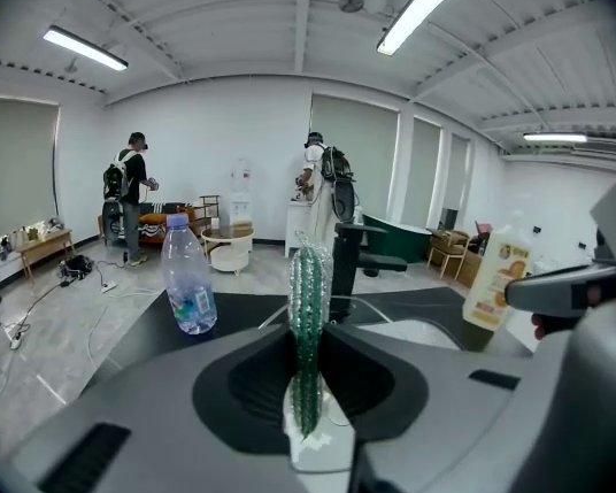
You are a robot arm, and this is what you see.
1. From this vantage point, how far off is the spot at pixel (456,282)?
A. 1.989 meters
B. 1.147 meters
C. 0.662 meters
A
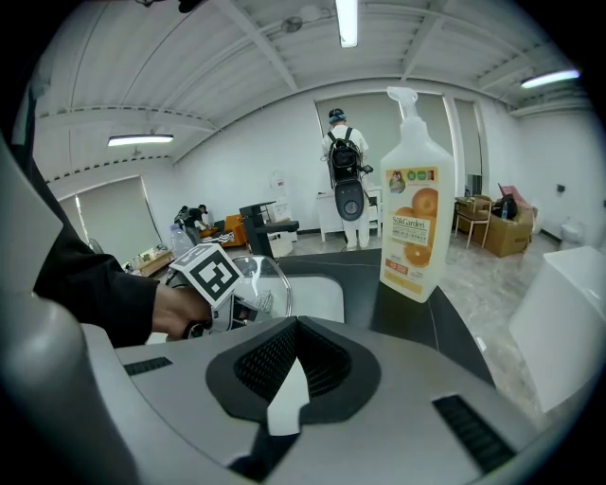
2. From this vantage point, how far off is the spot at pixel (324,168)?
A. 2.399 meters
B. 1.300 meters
A
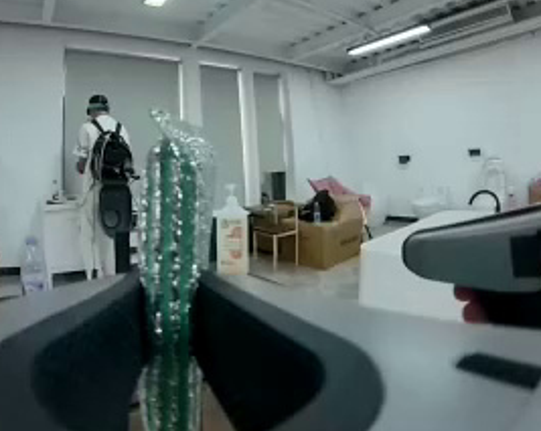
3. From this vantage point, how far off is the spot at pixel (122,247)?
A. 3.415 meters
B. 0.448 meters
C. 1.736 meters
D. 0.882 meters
D
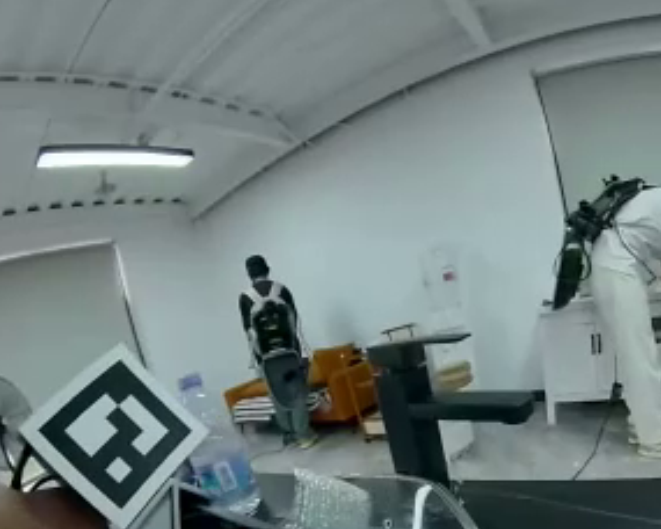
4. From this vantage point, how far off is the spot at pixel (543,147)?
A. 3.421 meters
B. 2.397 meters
B
